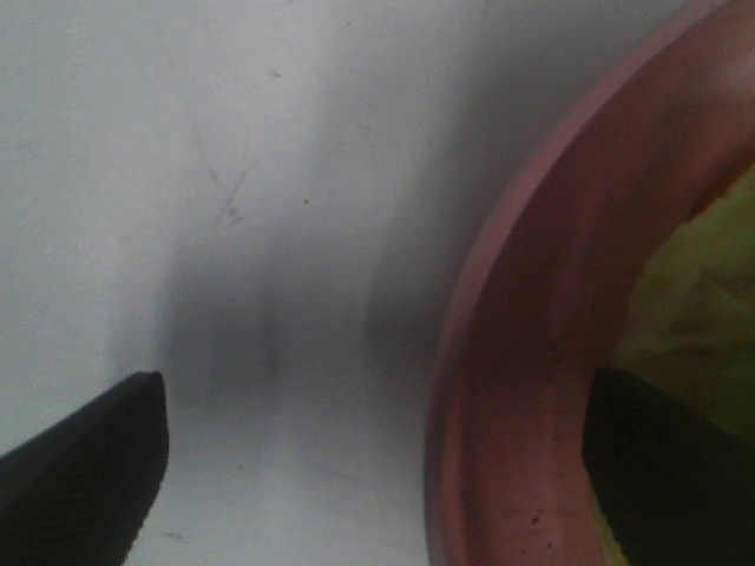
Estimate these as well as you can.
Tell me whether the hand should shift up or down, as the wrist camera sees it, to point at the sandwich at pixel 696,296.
Up.

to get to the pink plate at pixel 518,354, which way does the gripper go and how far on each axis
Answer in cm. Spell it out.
Right three centimetres, up one centimetre and forward one centimetre.

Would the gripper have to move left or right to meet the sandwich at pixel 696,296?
Right.

